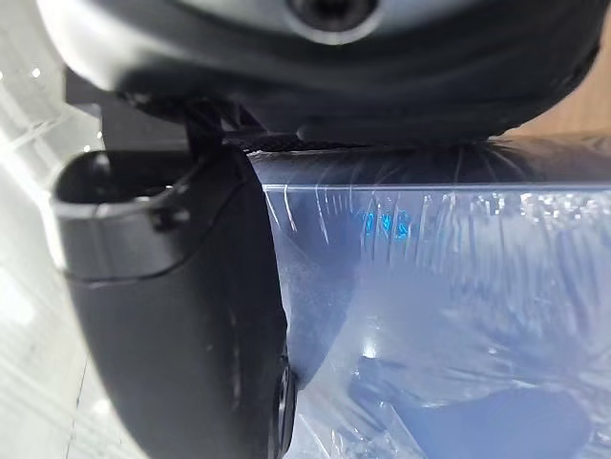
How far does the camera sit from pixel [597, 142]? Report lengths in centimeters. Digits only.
9.7
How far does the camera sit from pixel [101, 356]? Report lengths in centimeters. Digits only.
5.8
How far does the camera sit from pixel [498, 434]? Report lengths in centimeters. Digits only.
13.1
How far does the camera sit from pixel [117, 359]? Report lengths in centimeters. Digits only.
5.8
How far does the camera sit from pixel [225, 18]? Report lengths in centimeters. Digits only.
3.9
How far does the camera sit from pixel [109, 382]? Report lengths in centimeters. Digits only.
6.1
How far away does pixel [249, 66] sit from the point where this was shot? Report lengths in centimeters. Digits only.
4.3
